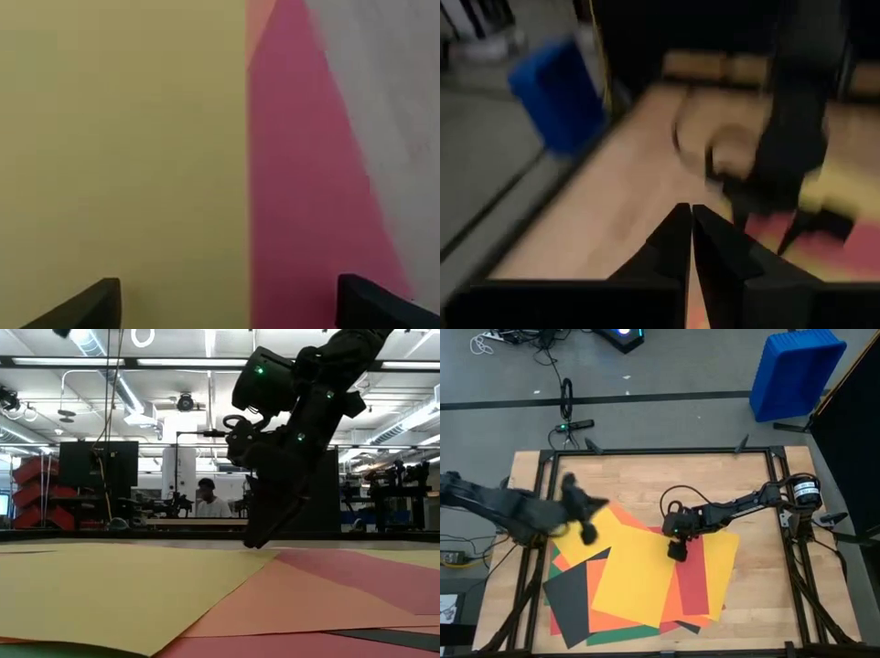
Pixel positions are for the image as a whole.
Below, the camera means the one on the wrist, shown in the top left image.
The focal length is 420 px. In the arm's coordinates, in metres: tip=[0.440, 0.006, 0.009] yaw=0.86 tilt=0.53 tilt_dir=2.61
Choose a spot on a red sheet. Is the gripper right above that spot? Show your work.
Red sheet: pixel (299, 249)
Where the gripper would land: (224, 295)
Offset right in the picture ≈ 0.021 m
Offset up in the picture ≈ 0.013 m
Picture right, in the arm's axes = (cos(yaw), sin(yaw)) = (cos(0.86), sin(0.86)) = (0.652, 0.758)
Picture up, in the arm's axes = (-sin(yaw), cos(yaw)) = (-0.758, 0.652)
Move = offset right × picture right + offset up × picture up = 0.021 × (0.652, 0.758) + 0.013 × (-0.758, 0.652) = (0.004, 0.024) m
Goal = tip + move = (0.440, 0.006) + (0.004, 0.024) = (0.444, 0.030) m
Length of the move = √(0.004² + 0.024²) = 0.024 m
Lined up (within 0.02 m)? 0.024 ≥ 0.02, so no
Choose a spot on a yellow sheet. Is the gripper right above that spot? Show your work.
Yellow sheet: pixel (0, 184)
Where the gripper would land: (224, 295)
Offset right in the picture ≈ -0.066 m
Offset up in the picture ≈ 0.033 m
Picture right, in the arm's axes = (cos(yaw), sin(yaw)) = (cos(0.86), sin(0.86)) = (0.652, 0.758)
Picture up, in the arm's axes = (-sin(yaw), cos(yaw)) = (-0.758, 0.652)
Move = offset right × picture right + offset up × picture up = -0.066 × (0.652, 0.758) + 0.033 × (-0.758, 0.652) = (-0.068, -0.029) m
Goal = tip + move = (0.440, 0.006) + (-0.068, -0.029) = (0.372, -0.023) m
Length of the move = √((-0.068)² + (-0.029)²) = 0.074 m
Lined up (within 0.02 m)? 0.074 ≥ 0.02, so no
